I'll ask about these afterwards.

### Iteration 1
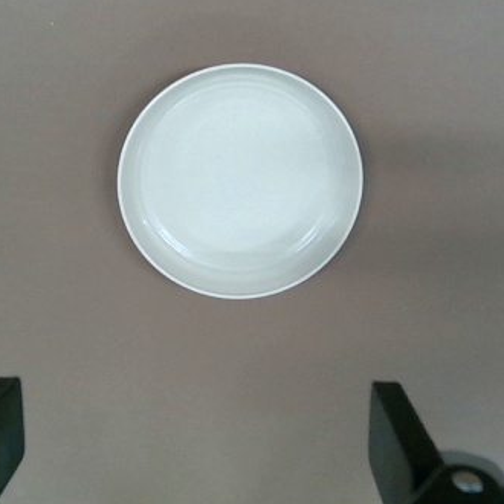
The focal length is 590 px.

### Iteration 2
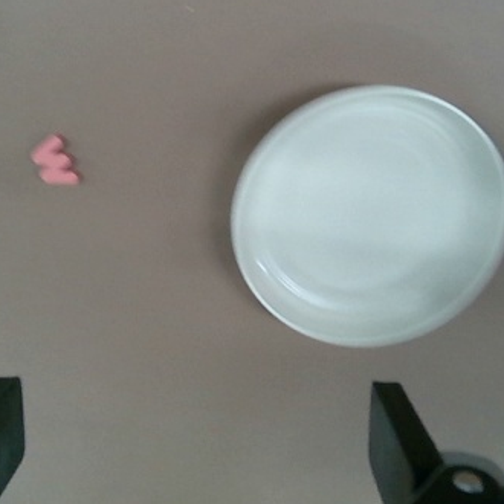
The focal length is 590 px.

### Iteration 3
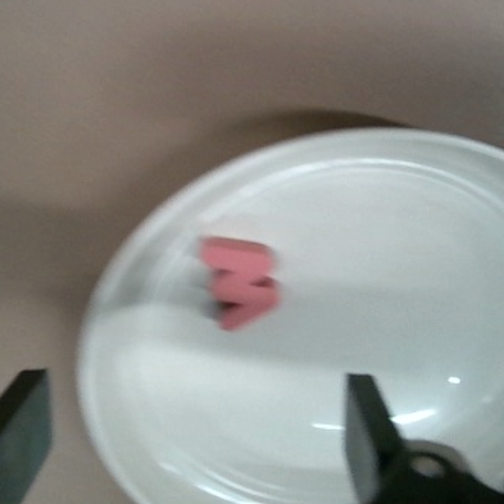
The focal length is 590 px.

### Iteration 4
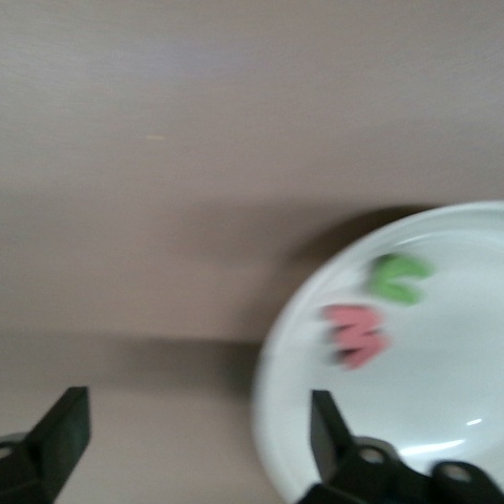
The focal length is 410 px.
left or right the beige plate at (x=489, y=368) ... right
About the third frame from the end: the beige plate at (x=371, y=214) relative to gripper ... right 111 millimeters, up 2 millimeters and forward 277 millimeters
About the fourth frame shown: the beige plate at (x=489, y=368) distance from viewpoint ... 218 millimeters
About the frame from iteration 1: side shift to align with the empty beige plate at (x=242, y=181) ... right 15 millimeters
